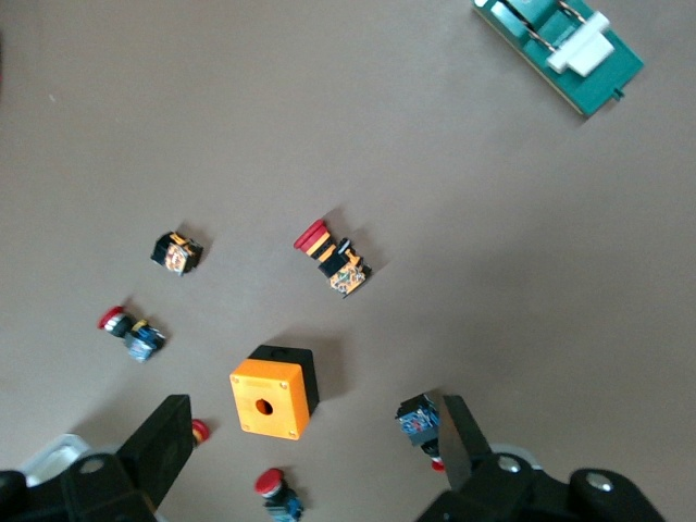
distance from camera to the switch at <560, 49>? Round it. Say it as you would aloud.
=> twenty-seven centimetres
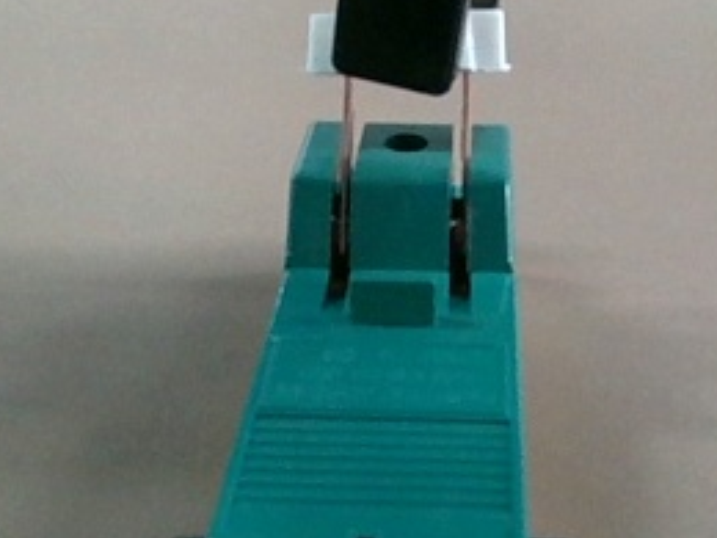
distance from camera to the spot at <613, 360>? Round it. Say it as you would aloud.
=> twenty-two centimetres
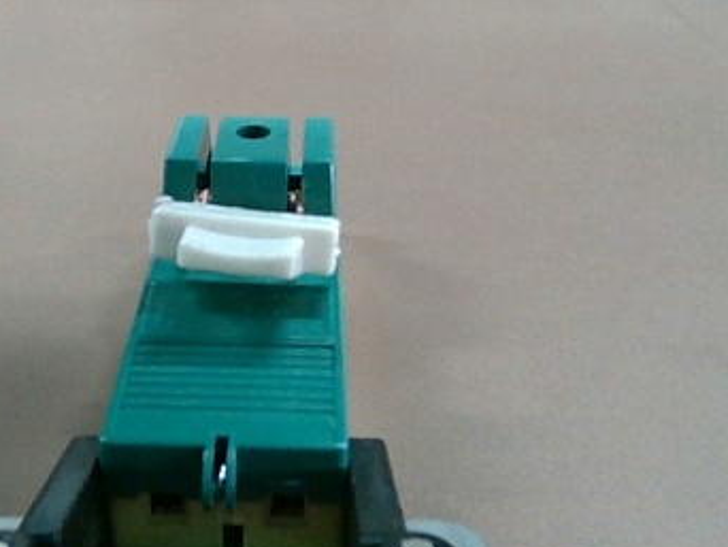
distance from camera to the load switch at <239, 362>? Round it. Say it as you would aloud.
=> sixteen centimetres
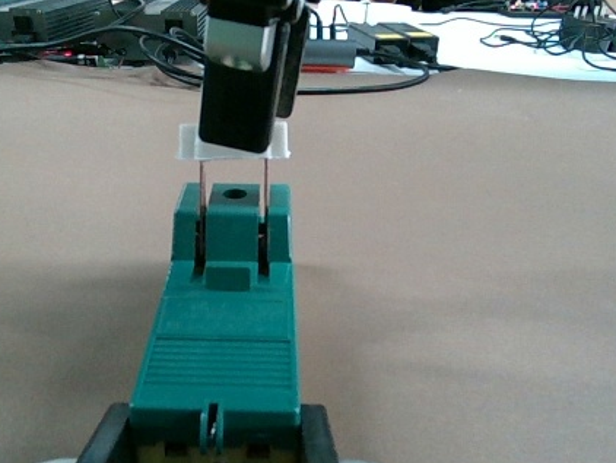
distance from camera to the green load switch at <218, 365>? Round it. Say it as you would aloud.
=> fifteen centimetres
